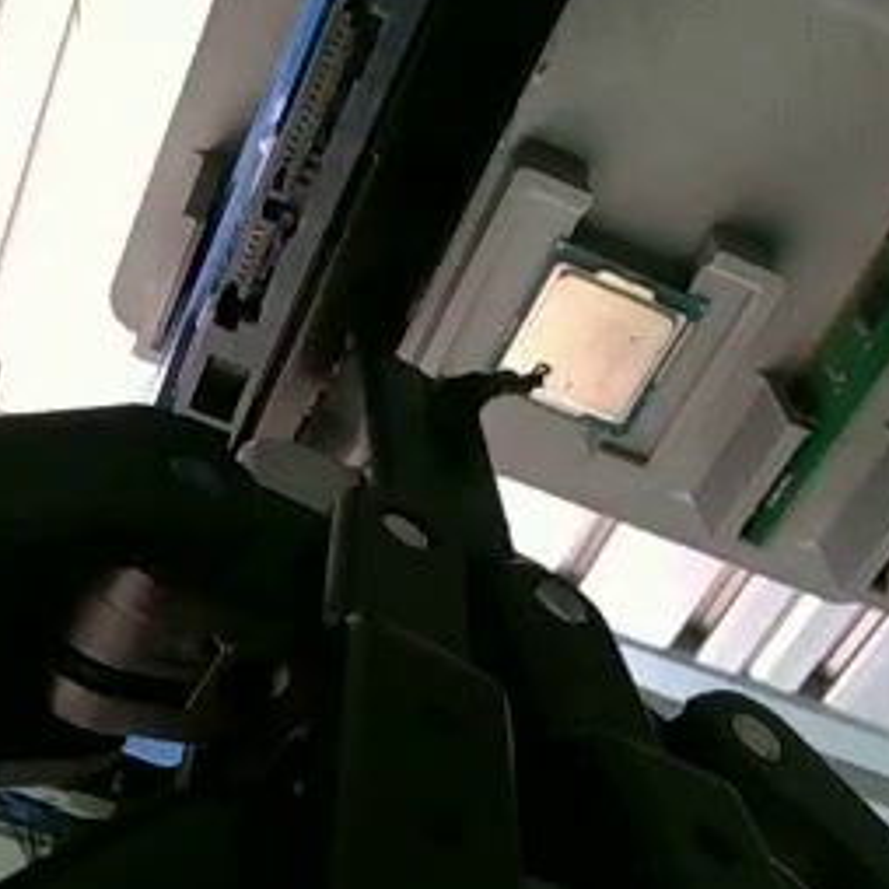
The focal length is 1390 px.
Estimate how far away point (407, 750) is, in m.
0.089
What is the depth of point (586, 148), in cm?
29.5
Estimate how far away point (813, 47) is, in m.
0.283
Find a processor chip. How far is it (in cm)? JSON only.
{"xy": [593, 327], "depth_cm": 30.5}
